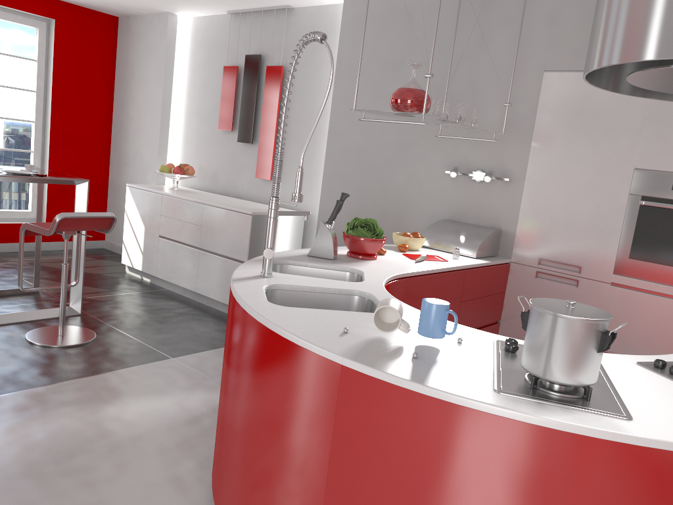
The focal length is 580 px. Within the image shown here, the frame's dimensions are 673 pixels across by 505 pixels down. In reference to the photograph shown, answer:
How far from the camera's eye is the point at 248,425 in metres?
1.79

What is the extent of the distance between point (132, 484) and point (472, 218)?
8.37 feet

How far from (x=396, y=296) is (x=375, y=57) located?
225 cm

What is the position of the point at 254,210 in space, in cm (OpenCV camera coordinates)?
(-66, -34, 468)

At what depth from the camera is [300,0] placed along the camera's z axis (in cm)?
480

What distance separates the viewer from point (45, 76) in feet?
20.0

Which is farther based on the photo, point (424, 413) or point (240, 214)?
point (240, 214)

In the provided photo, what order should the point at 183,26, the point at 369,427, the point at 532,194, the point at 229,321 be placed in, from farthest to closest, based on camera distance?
the point at 183,26
the point at 532,194
the point at 229,321
the point at 369,427

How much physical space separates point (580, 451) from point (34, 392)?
2.73m

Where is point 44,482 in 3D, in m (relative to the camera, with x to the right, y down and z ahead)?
(-1.13, 0.89, 2.25)

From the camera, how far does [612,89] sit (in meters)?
1.67

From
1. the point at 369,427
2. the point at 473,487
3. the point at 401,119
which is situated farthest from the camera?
the point at 401,119

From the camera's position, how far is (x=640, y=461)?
1.21 meters

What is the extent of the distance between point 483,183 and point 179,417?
7.60 feet

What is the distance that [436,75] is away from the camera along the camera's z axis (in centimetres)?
396

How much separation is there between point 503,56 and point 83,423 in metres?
3.15

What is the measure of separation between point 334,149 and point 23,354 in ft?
8.42

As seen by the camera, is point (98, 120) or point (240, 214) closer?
point (240, 214)

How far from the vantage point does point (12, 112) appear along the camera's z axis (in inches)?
233

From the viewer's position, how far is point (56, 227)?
3459 mm

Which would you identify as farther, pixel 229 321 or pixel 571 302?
pixel 229 321

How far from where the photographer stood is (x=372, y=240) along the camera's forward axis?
2.91 meters

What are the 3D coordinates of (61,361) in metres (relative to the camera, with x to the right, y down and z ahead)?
(-1.61, 0.64, 3.41)
